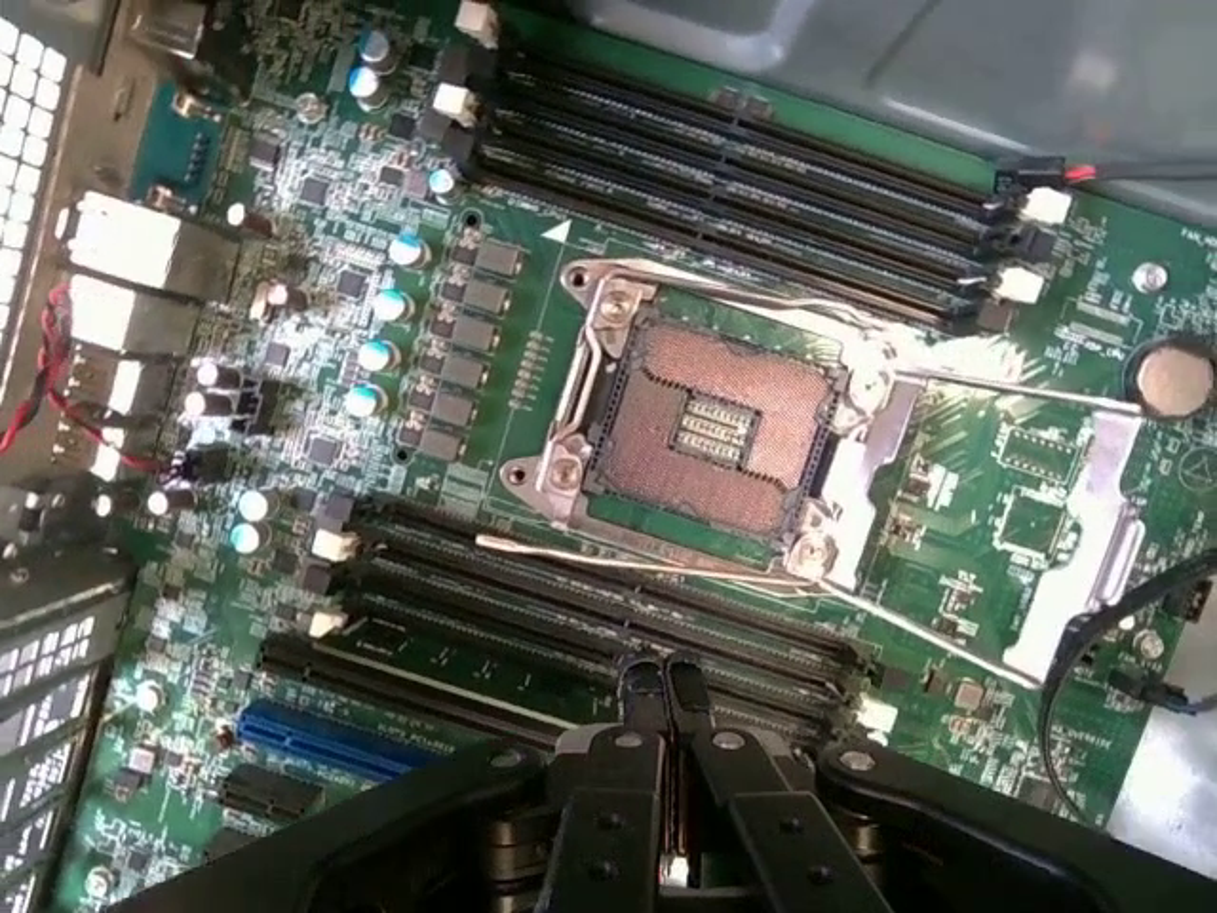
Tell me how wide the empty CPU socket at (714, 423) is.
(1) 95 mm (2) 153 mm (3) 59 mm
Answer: 3
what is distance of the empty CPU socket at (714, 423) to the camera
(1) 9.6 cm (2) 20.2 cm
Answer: 2
